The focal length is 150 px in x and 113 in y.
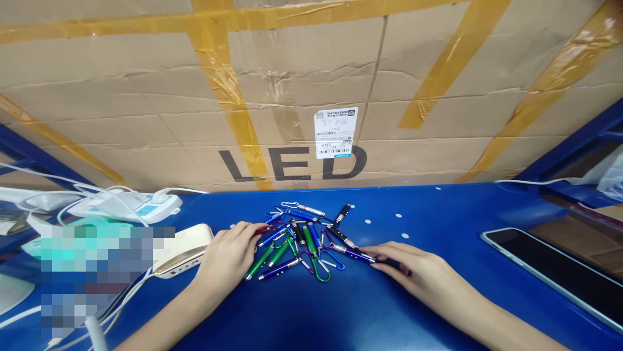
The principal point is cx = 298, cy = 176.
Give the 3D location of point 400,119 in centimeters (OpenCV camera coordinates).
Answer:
(18.2, -13.4, 27.4)

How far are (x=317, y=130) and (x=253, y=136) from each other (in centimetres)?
12.9

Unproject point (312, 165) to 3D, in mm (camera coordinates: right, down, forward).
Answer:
(31, -34, 366)

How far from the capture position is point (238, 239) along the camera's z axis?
0.22m

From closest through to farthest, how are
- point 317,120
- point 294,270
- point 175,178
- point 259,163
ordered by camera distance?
1. point 294,270
2. point 317,120
3. point 259,163
4. point 175,178

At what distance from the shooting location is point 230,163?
0.37 metres

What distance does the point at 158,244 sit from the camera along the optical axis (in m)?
0.23

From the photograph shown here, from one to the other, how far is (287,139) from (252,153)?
93mm

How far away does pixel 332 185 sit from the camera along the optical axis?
41.3cm

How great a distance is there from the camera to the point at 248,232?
0.23m

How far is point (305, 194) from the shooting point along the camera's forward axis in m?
0.44

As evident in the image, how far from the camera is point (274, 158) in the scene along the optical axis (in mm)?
356

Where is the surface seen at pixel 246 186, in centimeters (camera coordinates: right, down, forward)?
(-14.6, 3.7, 42.6)

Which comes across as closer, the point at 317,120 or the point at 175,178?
the point at 317,120

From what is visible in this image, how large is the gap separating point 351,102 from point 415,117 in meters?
0.12

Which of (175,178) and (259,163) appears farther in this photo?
(175,178)

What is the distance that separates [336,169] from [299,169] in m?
0.09

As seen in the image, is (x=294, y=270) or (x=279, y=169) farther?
(x=279, y=169)

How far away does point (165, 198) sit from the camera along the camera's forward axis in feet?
1.23

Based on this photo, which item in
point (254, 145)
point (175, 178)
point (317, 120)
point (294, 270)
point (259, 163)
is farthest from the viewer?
point (175, 178)

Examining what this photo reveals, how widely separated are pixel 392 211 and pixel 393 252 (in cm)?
23.4

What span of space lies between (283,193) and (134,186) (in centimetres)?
41.3

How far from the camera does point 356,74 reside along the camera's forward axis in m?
0.22
